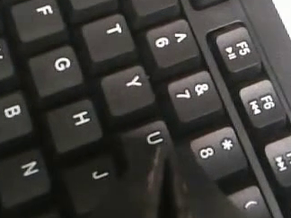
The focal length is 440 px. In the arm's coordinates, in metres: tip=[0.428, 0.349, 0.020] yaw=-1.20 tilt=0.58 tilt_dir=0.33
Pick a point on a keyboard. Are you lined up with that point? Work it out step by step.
Keyboard: pixel (45, 17)
Spot straight below the gripper: (163, 198)
Error right in the image ≈ -0.039 m
Error up in the image ≈ 0.057 m
Image right, in the arm's axes = (cos(yaw), sin(yaw)) = (cos(-1.20), sin(-1.20)) = (0.362, -0.932)
Image up, in the arm's axes = (-sin(yaw), cos(yaw)) = (0.932, 0.362)
Move = error right · image right + error up · image up = -0.039 · (0.362, -0.932) + 0.057 · (0.932, 0.362) = (0.039, 0.057) m
Goal = tip + move = (0.428, 0.349) + (0.039, 0.057) = (0.467, 0.406) m
Length of the move = √(0.039² + 0.057²) = 0.069 m
Lined up (within 0.02 m)? 0.069 ≥ 0.02, so no
